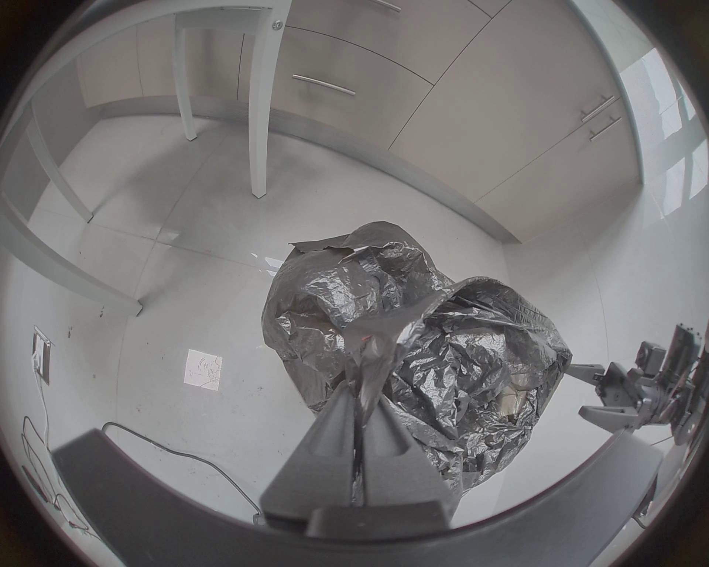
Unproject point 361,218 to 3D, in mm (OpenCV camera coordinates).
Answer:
(19, -177, 510)

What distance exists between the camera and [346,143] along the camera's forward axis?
523 millimetres

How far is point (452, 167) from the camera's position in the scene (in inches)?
19.51

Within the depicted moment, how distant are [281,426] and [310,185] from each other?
56.5 centimetres

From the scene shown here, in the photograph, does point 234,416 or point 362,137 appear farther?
point 362,137

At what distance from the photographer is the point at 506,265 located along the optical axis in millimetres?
814

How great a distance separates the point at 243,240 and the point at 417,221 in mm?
520

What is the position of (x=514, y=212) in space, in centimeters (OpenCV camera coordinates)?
(62.8, -27.7, 58.7)

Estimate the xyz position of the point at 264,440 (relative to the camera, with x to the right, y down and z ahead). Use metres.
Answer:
(-0.166, 0.292, 0.271)

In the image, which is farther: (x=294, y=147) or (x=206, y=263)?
(x=294, y=147)

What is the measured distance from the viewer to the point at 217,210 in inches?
14.22

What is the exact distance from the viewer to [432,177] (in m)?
0.57

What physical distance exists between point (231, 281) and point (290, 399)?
25.6 cm

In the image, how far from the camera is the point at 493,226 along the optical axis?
763 millimetres

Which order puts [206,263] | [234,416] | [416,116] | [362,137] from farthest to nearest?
[362,137]
[416,116]
[206,263]
[234,416]

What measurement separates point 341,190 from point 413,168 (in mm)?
273

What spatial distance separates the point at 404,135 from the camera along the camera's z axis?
1.415 feet

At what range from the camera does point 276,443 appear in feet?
0.91

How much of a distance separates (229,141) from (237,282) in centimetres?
44.1

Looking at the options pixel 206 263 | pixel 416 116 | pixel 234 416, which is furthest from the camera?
pixel 416 116

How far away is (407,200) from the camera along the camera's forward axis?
0.62 metres

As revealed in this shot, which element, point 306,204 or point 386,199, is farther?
point 386,199

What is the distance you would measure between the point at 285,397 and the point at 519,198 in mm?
917
